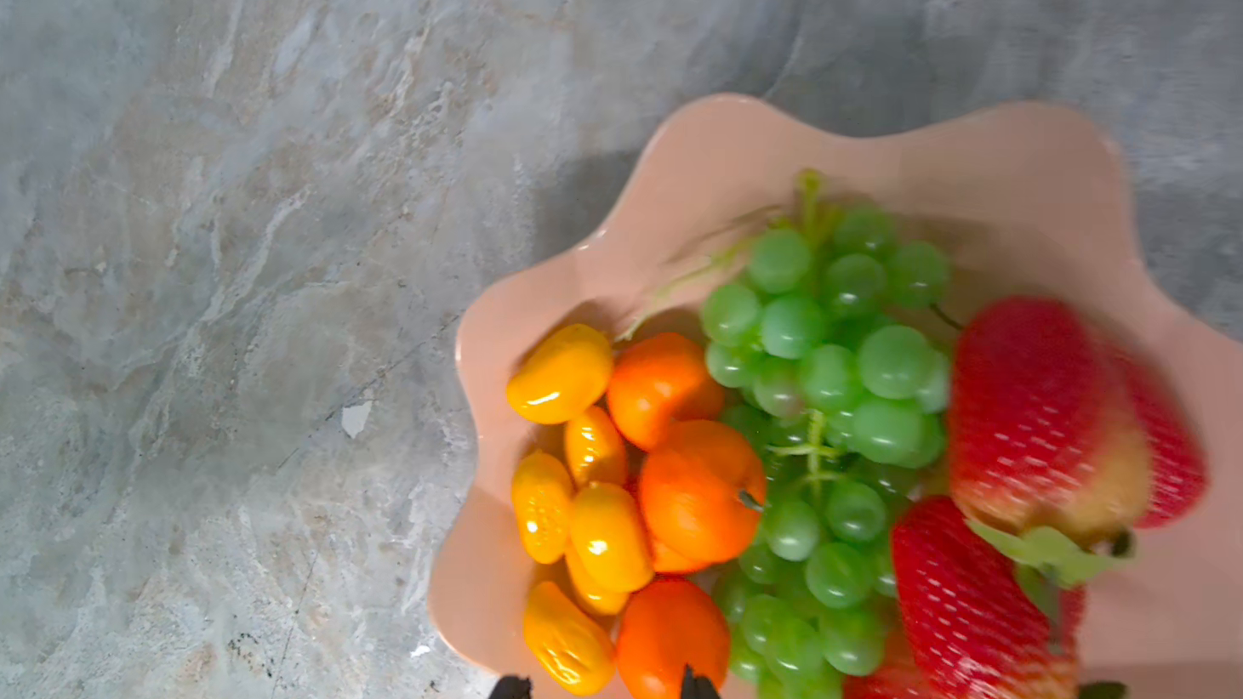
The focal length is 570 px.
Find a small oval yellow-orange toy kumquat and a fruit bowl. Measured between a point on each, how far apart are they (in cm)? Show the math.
Small oval yellow-orange toy kumquat: pixel (567, 639), depth ≈ 20.4 cm
Fruit bowl: pixel (1003, 183), depth ≈ 16.7 cm
Offset in the image plane ≈ 18.9 cm
Depth offset = 20.4 - 16.7 = 3.7 cm
Total distance = √(offset in the image plane² + depth offset²) = √(18.9² + 3.7²) = 19.3 cm
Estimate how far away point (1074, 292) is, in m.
0.168
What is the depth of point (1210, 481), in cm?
15.2
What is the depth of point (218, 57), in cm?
30.7
